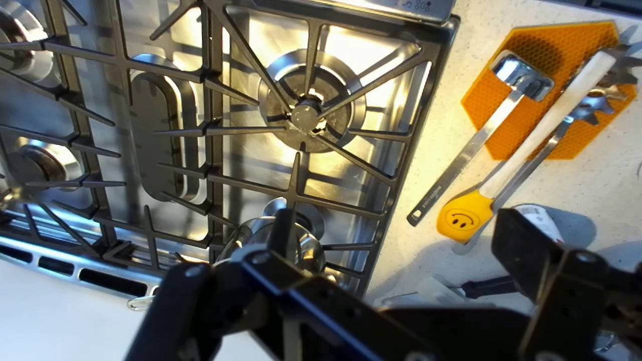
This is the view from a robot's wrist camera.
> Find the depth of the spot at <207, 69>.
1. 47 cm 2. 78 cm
1
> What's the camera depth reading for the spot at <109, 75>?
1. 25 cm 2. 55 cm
2
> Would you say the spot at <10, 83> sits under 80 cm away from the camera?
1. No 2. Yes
2
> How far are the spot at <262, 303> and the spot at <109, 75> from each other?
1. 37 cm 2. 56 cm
2
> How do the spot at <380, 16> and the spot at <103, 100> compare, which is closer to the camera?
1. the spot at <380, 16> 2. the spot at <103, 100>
1
